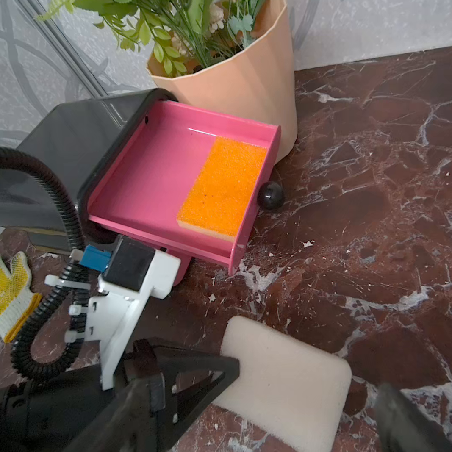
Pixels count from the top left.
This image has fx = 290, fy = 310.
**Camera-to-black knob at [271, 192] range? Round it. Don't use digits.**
twenty-nine centimetres

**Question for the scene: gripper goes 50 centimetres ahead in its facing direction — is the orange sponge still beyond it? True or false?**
false

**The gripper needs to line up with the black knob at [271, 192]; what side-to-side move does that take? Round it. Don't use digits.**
right: one centimetre

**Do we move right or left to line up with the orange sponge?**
left

